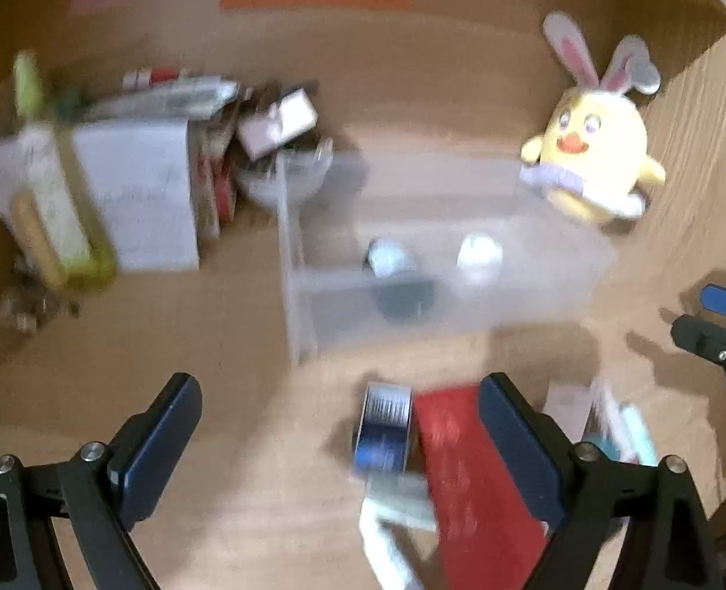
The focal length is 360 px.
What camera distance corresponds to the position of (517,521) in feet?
0.465

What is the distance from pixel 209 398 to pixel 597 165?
0.440 meters

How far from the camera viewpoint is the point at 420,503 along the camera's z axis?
0.529 ft

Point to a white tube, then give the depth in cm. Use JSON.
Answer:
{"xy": [405, 572], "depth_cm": 13.5}

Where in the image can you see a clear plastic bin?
(516, 297)

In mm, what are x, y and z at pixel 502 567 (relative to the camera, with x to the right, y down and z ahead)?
(69, 130, 125)

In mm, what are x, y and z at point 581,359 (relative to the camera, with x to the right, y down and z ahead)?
(181, 55, 253)

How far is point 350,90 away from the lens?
35.9cm

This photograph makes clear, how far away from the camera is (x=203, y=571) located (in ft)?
0.431

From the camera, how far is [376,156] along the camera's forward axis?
305 millimetres

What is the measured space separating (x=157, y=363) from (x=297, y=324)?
0.369 feet

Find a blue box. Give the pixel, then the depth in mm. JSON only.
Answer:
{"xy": [384, 429], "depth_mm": 187}

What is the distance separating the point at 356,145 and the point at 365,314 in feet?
0.895

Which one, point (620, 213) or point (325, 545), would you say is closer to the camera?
point (325, 545)

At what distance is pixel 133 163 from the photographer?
219 millimetres

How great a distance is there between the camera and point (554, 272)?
0.755 feet

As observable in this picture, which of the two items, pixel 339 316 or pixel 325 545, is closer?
pixel 325 545

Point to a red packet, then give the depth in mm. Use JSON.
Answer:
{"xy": [469, 490], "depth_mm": 156}

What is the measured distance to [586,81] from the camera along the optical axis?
1.119ft

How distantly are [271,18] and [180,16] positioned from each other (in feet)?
0.321

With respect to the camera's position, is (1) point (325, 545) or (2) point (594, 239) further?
(2) point (594, 239)
